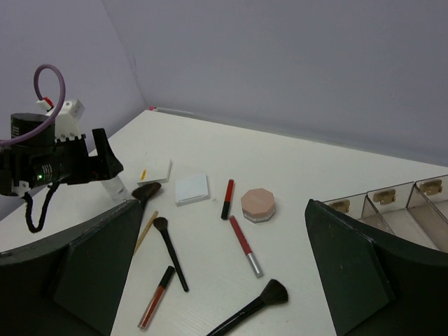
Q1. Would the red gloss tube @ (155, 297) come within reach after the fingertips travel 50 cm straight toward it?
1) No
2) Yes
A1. 2

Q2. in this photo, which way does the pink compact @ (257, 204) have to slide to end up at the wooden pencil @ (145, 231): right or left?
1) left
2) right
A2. 1

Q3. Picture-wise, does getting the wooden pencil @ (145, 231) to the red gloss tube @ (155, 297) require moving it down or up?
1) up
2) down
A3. 2

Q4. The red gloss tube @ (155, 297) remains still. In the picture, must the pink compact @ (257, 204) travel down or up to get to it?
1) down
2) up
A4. 1

